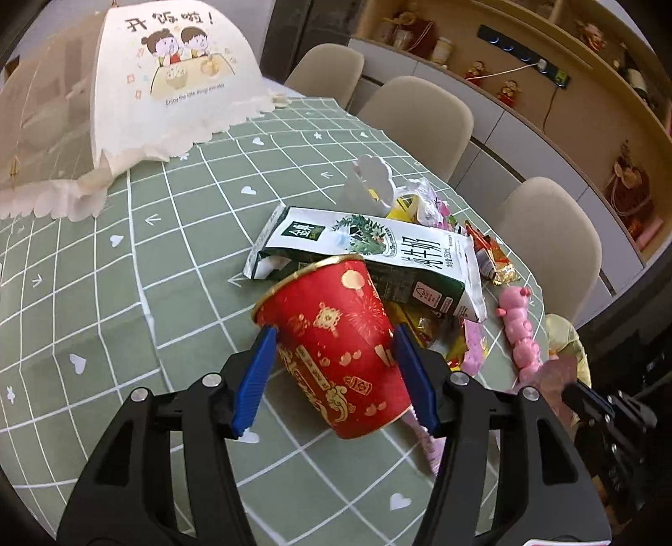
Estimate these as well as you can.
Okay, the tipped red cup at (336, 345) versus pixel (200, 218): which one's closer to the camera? the tipped red cup at (336, 345)
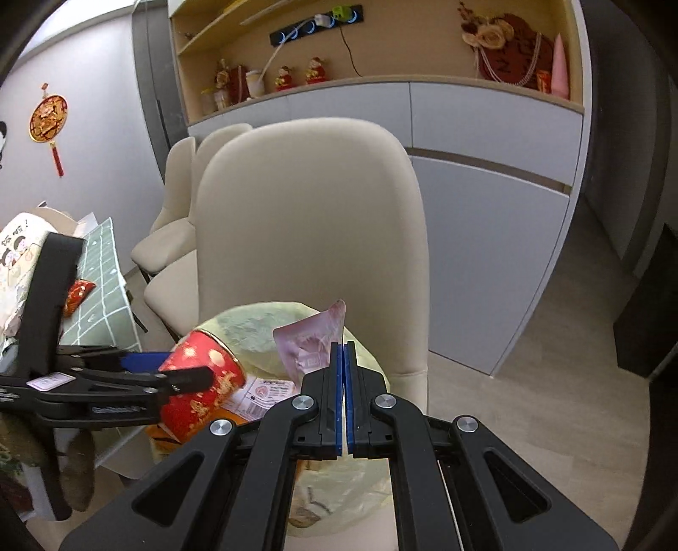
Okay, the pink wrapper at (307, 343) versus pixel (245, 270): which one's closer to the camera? the pink wrapper at (307, 343)
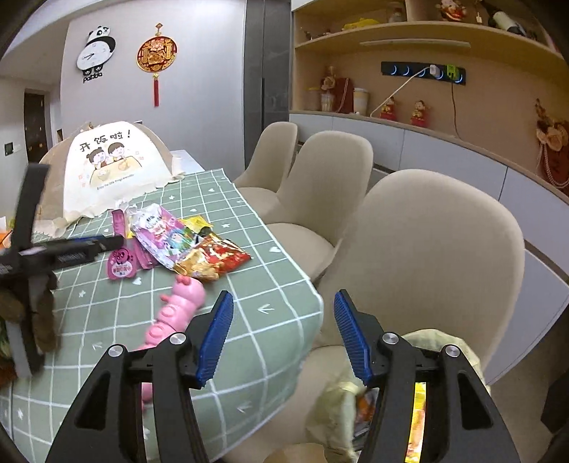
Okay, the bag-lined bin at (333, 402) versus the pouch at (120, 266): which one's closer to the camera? the bag-lined bin
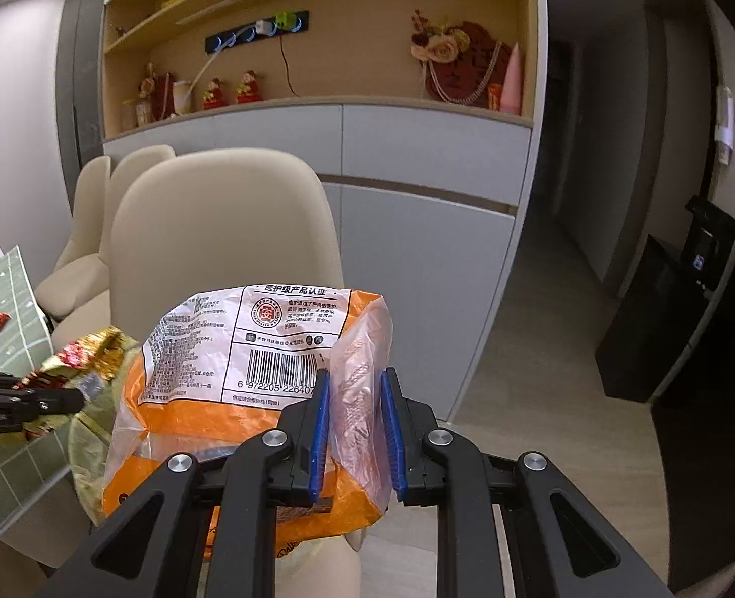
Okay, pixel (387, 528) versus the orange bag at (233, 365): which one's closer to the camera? the orange bag at (233, 365)
